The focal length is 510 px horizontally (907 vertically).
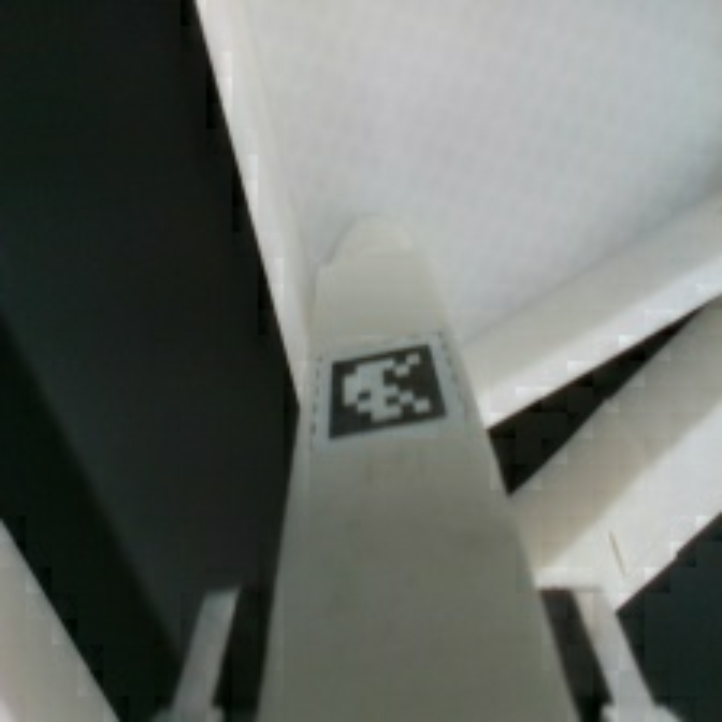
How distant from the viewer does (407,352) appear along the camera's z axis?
0.09m

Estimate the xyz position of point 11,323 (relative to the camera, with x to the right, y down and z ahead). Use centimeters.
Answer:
(-12.3, -0.6, 17.7)

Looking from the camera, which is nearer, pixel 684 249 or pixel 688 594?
pixel 684 249

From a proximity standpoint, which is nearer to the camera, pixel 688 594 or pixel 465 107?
pixel 465 107

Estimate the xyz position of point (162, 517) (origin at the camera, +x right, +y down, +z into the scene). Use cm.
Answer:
(-7.6, 3.4, 19.2)

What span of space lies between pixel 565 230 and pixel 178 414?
0.456 ft

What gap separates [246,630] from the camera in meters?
0.09

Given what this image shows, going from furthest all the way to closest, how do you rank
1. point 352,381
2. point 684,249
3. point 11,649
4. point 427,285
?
point 11,649 → point 684,249 → point 427,285 → point 352,381

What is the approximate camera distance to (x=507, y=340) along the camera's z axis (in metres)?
0.16

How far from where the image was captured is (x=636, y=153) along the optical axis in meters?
0.16

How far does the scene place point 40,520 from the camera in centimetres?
19.2

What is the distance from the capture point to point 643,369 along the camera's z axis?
18.1cm

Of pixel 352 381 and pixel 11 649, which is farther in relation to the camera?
pixel 11 649

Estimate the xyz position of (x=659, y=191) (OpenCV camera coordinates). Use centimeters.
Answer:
(9.6, -3.0, 16.7)

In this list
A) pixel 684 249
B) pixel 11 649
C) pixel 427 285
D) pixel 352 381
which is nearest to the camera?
pixel 352 381

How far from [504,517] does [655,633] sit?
0.18 m

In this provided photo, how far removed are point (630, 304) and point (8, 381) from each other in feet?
0.68

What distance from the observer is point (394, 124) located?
0.535 feet

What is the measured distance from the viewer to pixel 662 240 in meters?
0.16

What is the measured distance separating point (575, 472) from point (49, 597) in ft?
0.65

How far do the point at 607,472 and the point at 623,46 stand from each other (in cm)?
7.6

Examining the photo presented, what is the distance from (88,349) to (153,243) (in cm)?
3.3

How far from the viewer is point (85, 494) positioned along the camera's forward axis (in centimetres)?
19.0
